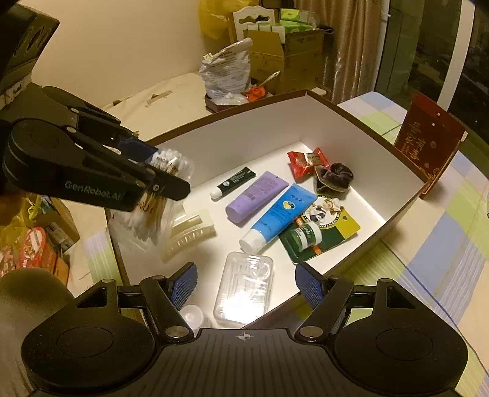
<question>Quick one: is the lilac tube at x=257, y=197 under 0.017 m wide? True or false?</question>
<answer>False.</answer>
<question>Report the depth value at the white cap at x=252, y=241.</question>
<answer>About 0.281 m.</answer>
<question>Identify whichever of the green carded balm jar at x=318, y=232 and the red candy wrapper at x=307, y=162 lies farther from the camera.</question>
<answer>The red candy wrapper.</answer>
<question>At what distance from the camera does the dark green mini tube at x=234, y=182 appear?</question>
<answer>About 0.361 m.</answer>
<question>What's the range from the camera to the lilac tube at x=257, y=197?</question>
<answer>About 0.327 m.</answer>
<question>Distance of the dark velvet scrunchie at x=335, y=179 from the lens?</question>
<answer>About 0.322 m.</answer>
